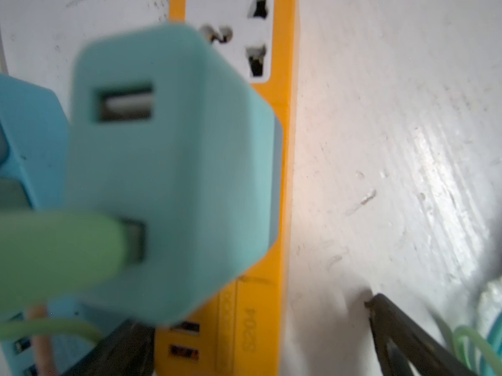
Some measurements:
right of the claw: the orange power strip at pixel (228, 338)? no
